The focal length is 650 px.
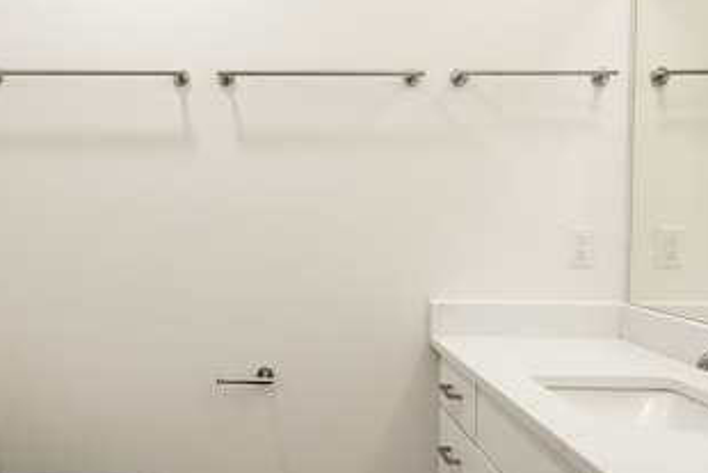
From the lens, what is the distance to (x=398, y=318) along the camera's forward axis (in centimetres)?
205

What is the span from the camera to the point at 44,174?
1933mm

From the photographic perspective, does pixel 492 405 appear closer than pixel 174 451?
Yes

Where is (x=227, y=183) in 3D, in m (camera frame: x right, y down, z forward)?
(-0.40, -0.16, 1.99)

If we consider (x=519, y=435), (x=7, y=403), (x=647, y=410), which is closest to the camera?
(x=519, y=435)

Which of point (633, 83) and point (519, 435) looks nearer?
point (519, 435)

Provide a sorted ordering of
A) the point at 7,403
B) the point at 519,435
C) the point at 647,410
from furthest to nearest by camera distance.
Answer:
the point at 7,403
the point at 647,410
the point at 519,435

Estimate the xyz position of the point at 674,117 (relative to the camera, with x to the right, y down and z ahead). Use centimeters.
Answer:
(89, -33, 196)

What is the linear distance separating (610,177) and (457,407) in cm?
87

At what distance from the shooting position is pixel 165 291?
198 centimetres

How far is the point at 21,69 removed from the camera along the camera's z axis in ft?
6.23

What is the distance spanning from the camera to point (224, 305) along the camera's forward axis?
2005 mm

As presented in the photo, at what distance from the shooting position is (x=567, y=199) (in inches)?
83.0

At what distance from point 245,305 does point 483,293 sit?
0.74 metres

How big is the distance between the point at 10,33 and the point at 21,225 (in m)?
0.59

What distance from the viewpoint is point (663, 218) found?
78.1 inches

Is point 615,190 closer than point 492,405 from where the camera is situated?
No

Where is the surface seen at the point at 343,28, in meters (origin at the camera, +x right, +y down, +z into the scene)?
(-0.04, -0.63, 2.02)

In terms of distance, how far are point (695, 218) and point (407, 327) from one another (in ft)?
2.76

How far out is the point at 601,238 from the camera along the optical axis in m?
2.12

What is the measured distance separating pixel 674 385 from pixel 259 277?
1133 mm

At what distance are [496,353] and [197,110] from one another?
112 cm

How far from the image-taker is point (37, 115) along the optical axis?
193 cm
